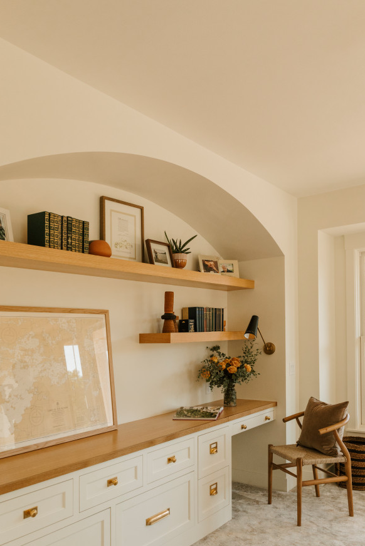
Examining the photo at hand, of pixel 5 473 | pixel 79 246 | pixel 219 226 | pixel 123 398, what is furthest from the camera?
pixel 219 226

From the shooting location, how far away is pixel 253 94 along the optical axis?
2.56m

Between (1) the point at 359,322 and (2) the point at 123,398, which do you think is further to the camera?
(1) the point at 359,322

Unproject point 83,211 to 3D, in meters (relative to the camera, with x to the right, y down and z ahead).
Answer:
(-0.66, -0.41, 3.06)

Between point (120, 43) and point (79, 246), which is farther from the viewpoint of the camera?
point (79, 246)

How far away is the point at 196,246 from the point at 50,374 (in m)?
1.95

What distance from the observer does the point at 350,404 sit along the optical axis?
14.9ft

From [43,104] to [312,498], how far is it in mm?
3562

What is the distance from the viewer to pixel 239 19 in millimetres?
1950

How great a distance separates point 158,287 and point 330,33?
2.15m

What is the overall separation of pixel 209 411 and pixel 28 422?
4.78ft

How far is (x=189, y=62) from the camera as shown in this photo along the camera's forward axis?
2.26 m

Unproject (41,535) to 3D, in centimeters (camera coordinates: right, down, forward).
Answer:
(-63, 117, 203)

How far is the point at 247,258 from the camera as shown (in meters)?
4.43

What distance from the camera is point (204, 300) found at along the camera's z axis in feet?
13.8

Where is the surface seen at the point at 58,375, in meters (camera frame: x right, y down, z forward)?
(-0.72, 0.60, 2.68)

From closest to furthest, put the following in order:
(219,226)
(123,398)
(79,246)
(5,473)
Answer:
1. (5,473)
2. (79,246)
3. (123,398)
4. (219,226)

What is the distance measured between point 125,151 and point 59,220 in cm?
55

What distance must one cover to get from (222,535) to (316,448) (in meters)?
0.96

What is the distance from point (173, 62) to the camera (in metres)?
2.26

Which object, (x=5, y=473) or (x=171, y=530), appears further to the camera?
(x=171, y=530)

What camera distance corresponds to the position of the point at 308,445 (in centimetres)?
361

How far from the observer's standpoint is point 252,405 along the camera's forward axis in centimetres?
396
